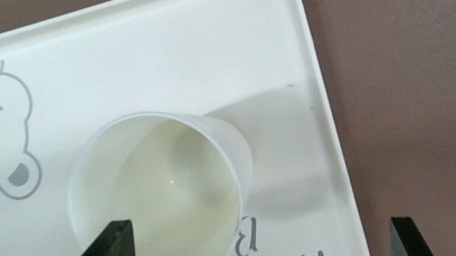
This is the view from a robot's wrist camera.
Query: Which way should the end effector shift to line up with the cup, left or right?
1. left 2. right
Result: 1.
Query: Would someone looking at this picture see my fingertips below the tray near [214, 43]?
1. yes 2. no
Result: 1.
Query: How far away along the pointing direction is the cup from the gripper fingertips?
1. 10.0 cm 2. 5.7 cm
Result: 1.
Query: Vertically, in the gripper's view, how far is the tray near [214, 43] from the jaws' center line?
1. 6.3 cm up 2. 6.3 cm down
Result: 1.
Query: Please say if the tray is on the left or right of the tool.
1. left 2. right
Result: 1.
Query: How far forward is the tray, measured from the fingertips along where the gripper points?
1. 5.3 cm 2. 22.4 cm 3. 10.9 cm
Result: 3.
